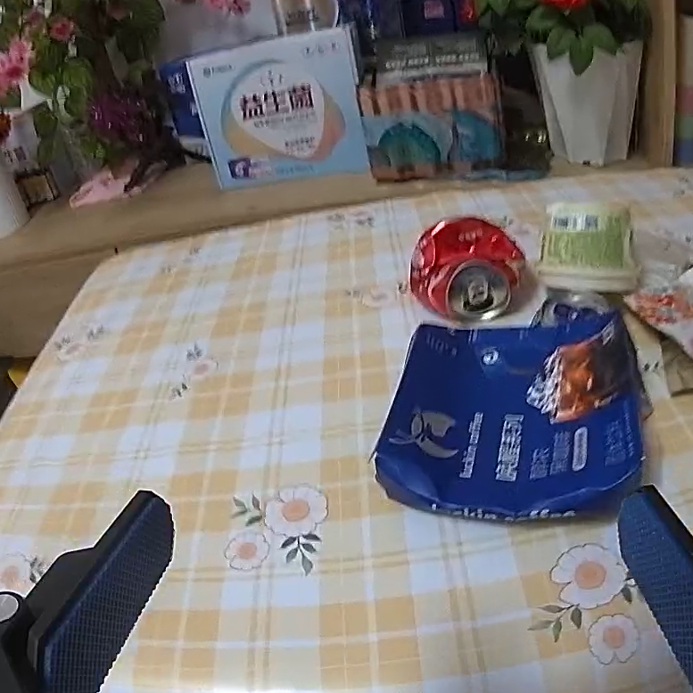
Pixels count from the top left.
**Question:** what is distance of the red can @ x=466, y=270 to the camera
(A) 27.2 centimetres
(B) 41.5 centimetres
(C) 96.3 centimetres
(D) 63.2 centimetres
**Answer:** B

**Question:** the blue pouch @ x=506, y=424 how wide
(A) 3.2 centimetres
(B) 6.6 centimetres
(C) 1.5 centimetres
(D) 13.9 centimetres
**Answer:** D

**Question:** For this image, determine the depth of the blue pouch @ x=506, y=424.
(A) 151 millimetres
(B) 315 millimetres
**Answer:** B

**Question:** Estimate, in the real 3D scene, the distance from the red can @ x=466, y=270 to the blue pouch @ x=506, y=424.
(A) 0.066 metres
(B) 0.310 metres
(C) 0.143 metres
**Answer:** C

